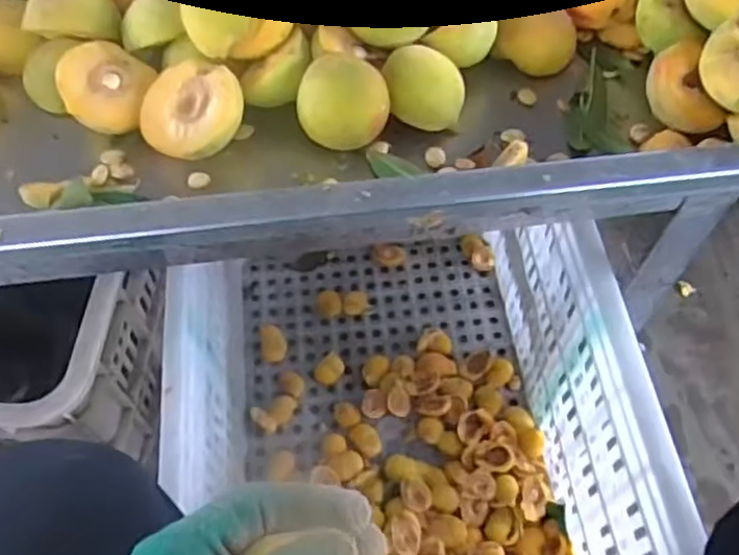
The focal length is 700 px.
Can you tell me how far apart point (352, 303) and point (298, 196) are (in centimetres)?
46.9

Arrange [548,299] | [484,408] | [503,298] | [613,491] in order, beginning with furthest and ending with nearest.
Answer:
[503,298] > [484,408] > [548,299] > [613,491]

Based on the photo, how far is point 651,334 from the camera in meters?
0.849

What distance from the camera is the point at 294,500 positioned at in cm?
27.0

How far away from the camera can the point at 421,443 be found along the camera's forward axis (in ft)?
2.483

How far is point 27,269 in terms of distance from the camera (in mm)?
460

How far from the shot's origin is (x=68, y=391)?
515 mm

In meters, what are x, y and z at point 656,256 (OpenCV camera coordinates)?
(0.224, -0.017, 0.543)

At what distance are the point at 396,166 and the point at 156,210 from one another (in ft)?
0.506

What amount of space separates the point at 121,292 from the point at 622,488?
1.449 ft

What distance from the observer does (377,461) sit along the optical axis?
74.6 centimetres

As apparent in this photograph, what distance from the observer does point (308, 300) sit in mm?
861

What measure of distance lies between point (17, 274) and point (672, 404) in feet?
2.248

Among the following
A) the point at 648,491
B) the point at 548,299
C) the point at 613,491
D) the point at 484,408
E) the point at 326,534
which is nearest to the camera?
the point at 326,534

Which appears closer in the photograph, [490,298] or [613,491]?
[613,491]

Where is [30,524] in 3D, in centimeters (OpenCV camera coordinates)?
(-13.9, 10.1, 29.2)

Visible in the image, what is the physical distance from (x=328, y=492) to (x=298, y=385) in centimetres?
53.2

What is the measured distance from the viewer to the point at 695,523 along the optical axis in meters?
0.458

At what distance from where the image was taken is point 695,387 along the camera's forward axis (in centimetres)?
81.6

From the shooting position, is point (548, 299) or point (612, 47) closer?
point (612, 47)

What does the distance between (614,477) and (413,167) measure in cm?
30.6

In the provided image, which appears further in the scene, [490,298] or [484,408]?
[490,298]

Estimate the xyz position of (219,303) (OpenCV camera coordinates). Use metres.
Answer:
(-0.140, 0.024, 0.658)
